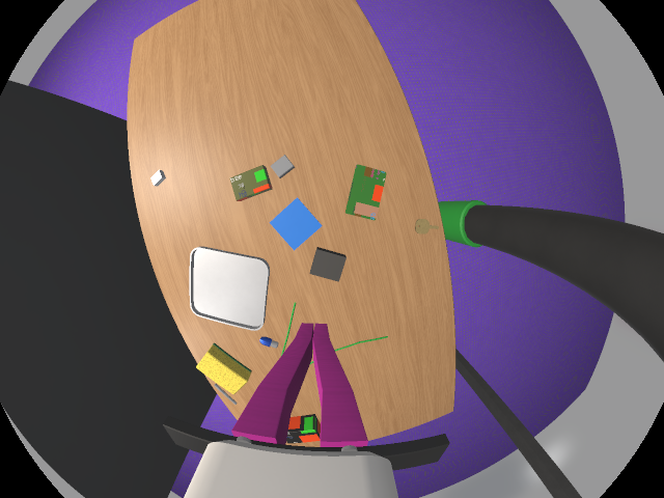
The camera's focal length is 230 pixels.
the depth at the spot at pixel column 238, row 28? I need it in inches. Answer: ~11.5 in
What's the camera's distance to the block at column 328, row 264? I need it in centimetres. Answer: ~36.3 cm
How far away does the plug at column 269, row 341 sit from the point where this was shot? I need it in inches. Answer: ~15.5 in
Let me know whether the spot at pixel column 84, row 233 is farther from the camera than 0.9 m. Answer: no
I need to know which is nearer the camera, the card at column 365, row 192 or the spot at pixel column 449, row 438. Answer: the card at column 365, row 192
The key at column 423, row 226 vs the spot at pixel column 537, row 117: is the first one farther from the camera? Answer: no
